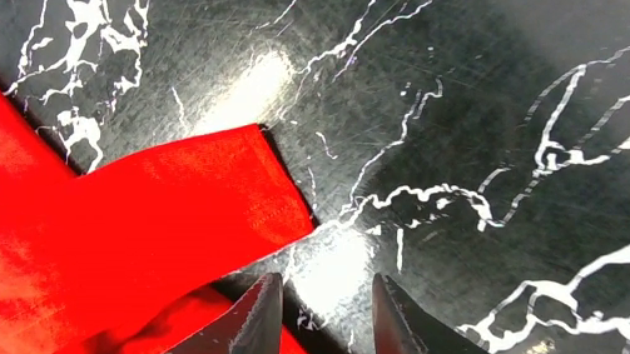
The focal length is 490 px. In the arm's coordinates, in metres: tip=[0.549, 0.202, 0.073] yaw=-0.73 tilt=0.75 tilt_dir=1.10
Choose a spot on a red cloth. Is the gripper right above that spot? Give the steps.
Red cloth: at (74, 272)
Where the gripper would land: (361, 245)
Offset right in the picture ≈ -0.115 m
Offset up in the picture ≈ -0.010 m
Picture right, in the arm's axes = (cos(yaw), sin(yaw)) = (cos(-0.73), sin(-0.73)) = (0.745, -0.667)
Picture up, in the arm's axes = (-sin(yaw), cos(yaw)) = (0.667, 0.745)
Move = offset right * picture right + offset up * picture up = -0.115 * (0.745, -0.667) + (-0.010) * (0.667, 0.745) = (-0.092, 0.069) m
Target = tip + move = (0.549, 0.202) + (-0.092, 0.069) = (0.457, 0.271) m
Length of the move = sqrt((-0.092)^2 + 0.069^2) = 0.115 m
Lined up (within 0.02 m)? 0.115 >= 0.02, so no
